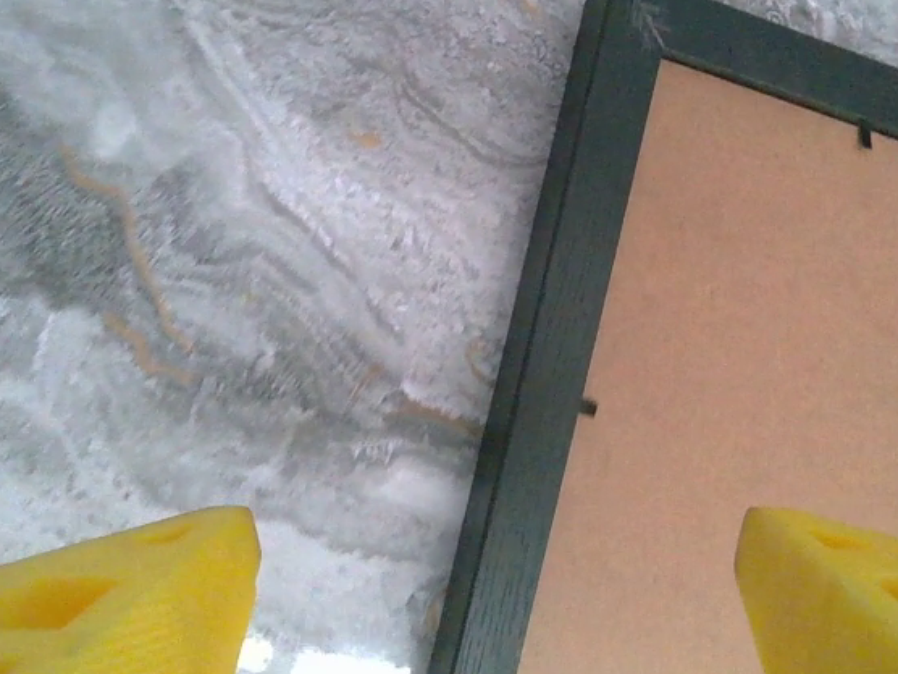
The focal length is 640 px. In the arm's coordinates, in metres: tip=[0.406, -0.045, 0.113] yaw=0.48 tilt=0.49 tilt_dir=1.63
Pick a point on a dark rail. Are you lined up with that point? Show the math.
Dark rail: at (546, 353)
Spot straight below the gripper: (428, 421)
Offset right in the image ≈ 0.029 m
Offset up in the image ≈ 0.022 m
Image right, in the arm's axes = (cos(yaw), sin(yaw)) = (cos(0.48), sin(0.48)) = (0.887, 0.462)
Image up, in the arm's axes = (-sin(yaw), cos(yaw)) = (-0.462, 0.887)
Move = offset right * image right + offset up * image up = 0.029 * (0.887, 0.462) + 0.022 * (-0.462, 0.887) = (0.016, 0.033) m
Target = tip + move = (0.406, -0.045) + (0.016, 0.033) = (0.422, -0.012) m
Length of the move = sqrt(0.016^2 + 0.033^2) = 0.037 m
Lined up (within 0.02 m)? 0.037 >= 0.02, so no
